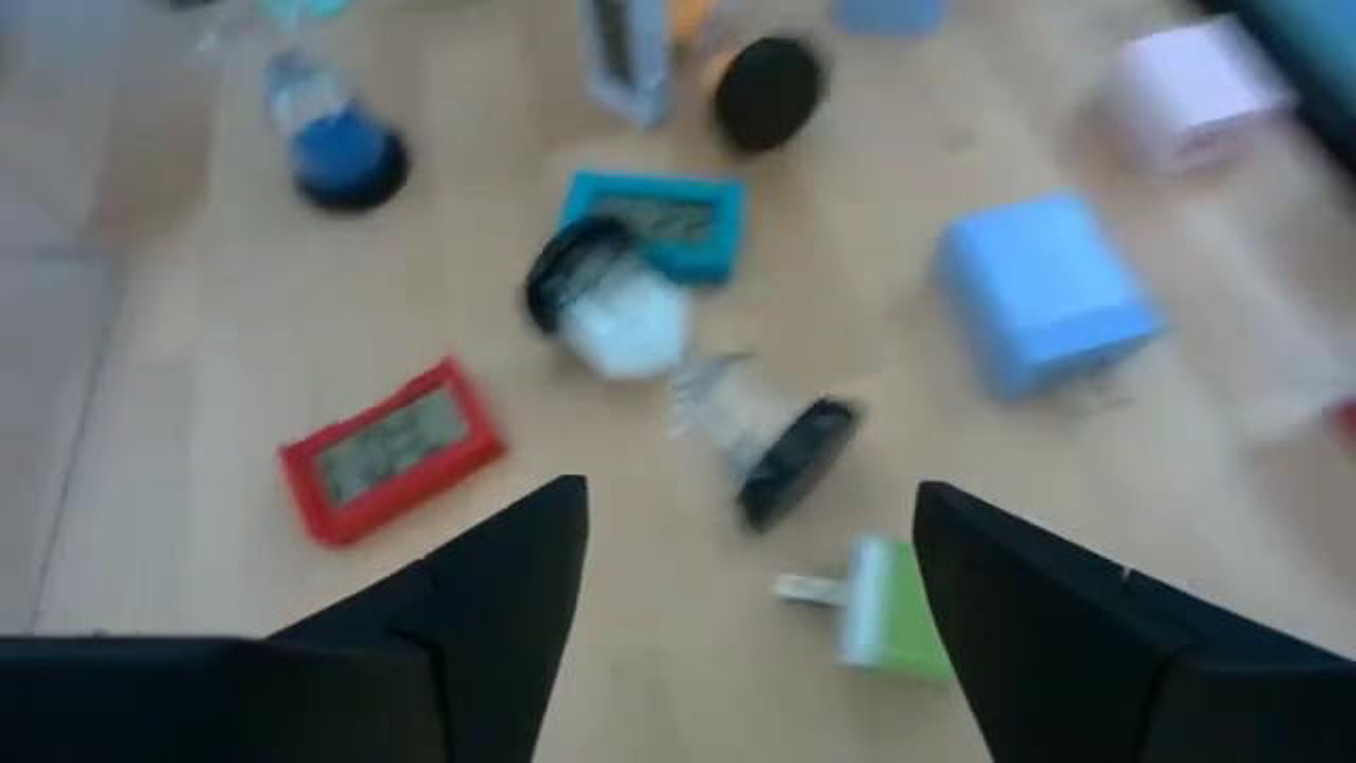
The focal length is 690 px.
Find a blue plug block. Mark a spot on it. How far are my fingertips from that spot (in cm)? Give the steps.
Where the fingertips would meet: at (747, 508), depth ≈ 11.0 cm
Blue plug block: at (1051, 306), depth ≈ 20.4 cm
Forward = object depth − fingertip depth = 20.4 − 11.0 = 9.4 cm
Right of the fingertips ≈ 10.0 cm
Down from the fingertips ≈ -4.4 cm
Straight-line distance = √(forward² + right² + down²) = √(9.4² + 10.0² + (-4.4)²) = 14.4 cm
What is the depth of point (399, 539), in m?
0.214
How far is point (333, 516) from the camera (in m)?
0.206
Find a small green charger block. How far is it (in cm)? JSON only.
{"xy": [886, 628], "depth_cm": 16.3}
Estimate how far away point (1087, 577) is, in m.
0.072
